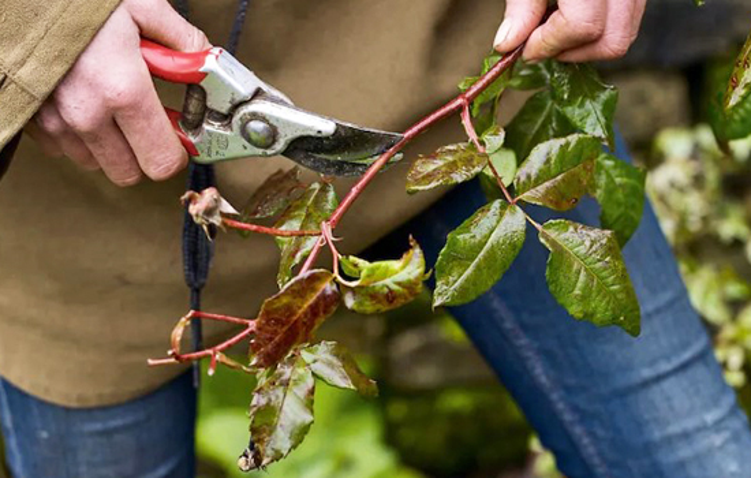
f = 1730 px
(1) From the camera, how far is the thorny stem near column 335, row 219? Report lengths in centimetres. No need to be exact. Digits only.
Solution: 94
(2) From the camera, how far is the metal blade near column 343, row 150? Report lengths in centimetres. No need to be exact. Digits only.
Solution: 101
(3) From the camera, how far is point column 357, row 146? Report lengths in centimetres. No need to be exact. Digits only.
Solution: 101
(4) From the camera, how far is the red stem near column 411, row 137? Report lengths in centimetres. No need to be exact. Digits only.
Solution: 98
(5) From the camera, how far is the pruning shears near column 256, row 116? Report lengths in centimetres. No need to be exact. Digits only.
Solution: 100
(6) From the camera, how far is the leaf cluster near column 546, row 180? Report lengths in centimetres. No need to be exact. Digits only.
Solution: 97
